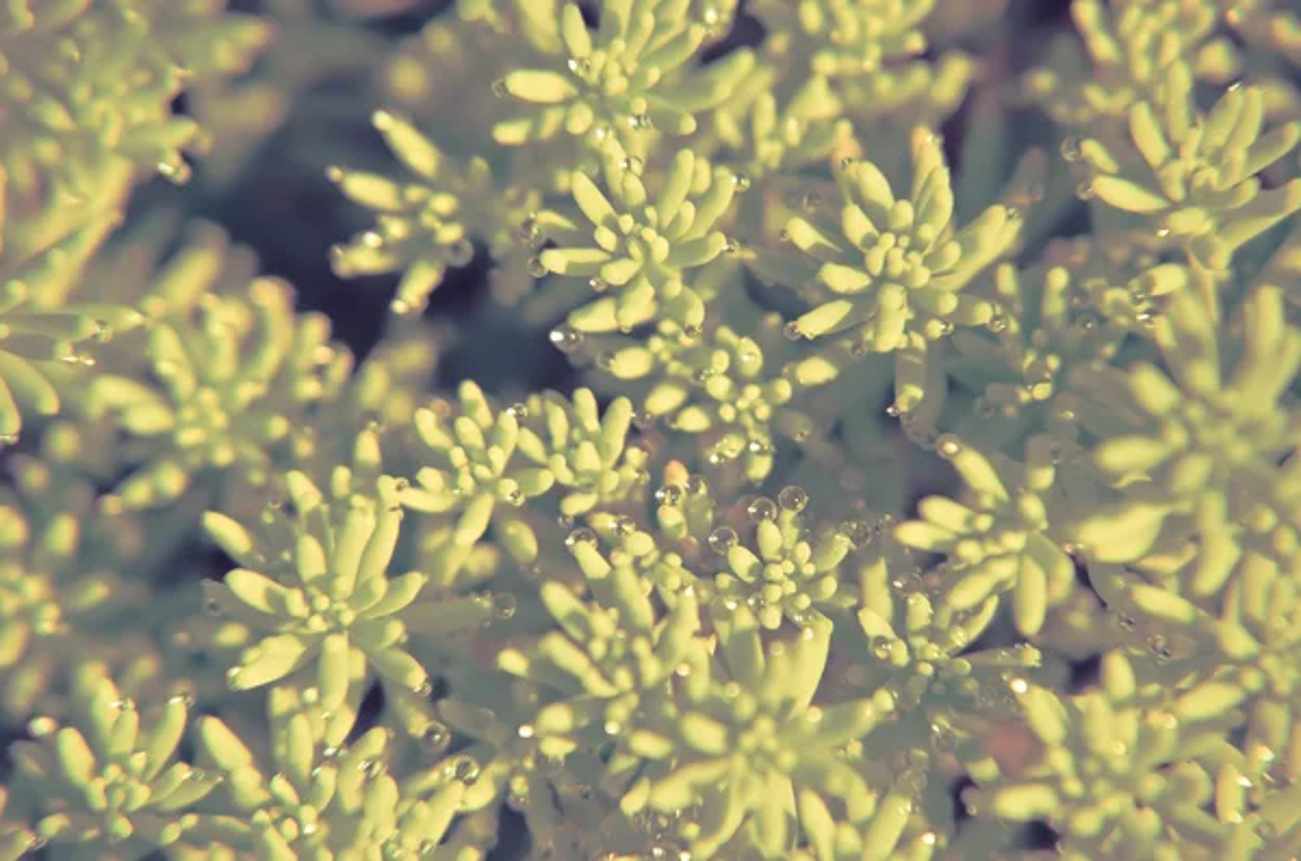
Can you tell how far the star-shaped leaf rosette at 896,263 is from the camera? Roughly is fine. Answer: roughly 22 cm
